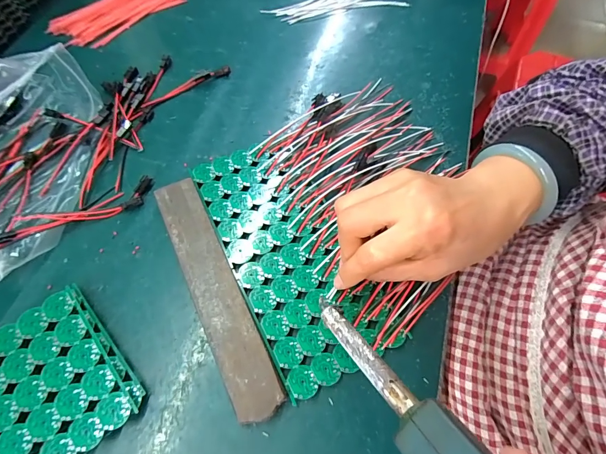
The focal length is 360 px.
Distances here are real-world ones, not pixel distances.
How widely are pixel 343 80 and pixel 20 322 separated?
1.197ft

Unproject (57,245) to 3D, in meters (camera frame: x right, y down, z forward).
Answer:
(-0.207, 0.016, 0.299)

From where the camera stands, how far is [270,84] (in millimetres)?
392

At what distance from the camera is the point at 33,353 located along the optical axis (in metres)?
0.245

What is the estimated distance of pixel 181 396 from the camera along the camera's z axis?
0.248 metres

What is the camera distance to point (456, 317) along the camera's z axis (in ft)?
1.027

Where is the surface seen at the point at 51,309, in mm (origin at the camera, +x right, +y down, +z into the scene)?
(-184, 60, 259)

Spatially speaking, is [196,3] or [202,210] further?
[196,3]

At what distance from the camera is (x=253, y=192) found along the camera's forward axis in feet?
1.048

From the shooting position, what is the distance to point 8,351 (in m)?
0.246

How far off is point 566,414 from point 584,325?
83 mm

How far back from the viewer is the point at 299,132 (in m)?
0.342

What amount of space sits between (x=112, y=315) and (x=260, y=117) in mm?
231

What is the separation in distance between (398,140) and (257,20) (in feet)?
0.815

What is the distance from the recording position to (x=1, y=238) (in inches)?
10.86

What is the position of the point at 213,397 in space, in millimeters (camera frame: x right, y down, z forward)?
(-63, 119, 248)

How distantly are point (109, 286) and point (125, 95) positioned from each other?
0.211 m

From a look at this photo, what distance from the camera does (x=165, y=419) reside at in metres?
0.241

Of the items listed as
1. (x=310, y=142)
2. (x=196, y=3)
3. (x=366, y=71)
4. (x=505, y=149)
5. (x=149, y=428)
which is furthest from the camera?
(x=196, y=3)

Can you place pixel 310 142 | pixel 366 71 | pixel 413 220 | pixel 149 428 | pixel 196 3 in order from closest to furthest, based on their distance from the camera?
pixel 413 220
pixel 149 428
pixel 310 142
pixel 366 71
pixel 196 3

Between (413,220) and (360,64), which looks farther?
(360,64)

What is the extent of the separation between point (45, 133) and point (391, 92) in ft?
1.170

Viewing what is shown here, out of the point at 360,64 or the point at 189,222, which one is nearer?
the point at 189,222
